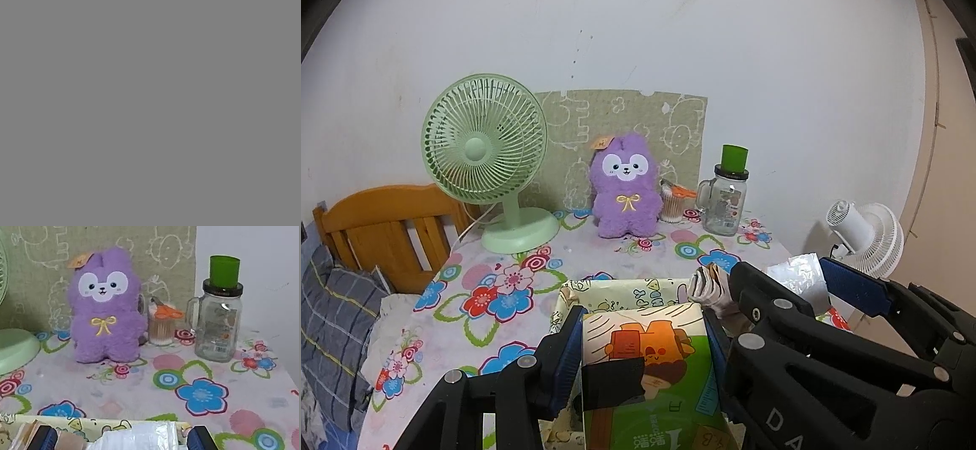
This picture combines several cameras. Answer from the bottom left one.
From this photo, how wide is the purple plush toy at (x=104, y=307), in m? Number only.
0.127
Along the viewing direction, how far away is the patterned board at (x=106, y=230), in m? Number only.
0.531
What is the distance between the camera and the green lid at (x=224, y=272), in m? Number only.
0.428
